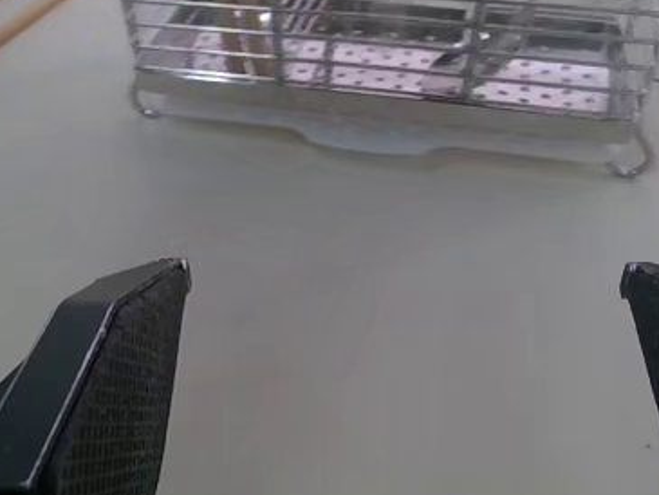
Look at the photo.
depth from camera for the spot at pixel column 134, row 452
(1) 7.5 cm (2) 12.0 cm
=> 1
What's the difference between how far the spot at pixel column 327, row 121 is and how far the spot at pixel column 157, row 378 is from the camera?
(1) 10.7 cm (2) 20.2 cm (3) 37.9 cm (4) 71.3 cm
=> 2
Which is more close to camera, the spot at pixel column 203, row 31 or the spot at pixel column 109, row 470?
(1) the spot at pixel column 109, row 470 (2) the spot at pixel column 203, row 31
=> 1
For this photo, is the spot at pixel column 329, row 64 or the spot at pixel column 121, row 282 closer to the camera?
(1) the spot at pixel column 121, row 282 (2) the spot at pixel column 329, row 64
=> 1
